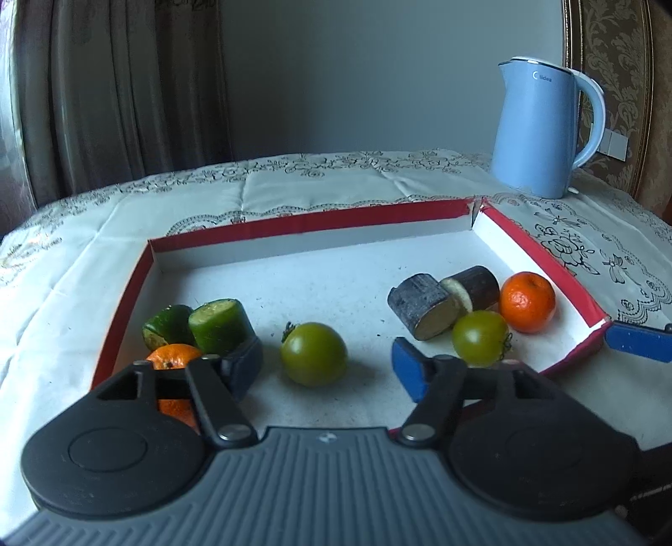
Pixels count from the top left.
<question>Is the green tomato near x=314, y=354 less than 99 millimetres away from where the picture was taken? Return a boolean.</question>
<answer>False</answer>
<question>farther from camera: the mandarin near x=527, y=301 or the spot at x=586, y=278?</question>
<answer>The spot at x=586, y=278 is deeper.</answer>
<question>distance camera the spot at x=469, y=234</question>
<answer>299 millimetres from the camera.</answer>
<question>Please determine how far apart the green tomato near x=314, y=354 and the mandarin near x=527, y=301 are.</question>
<answer>Somewhere around 143 millimetres.</answer>
<question>Camera-to-spot at x=458, y=313 range?</question>
<answer>About 185 millimetres.</answer>
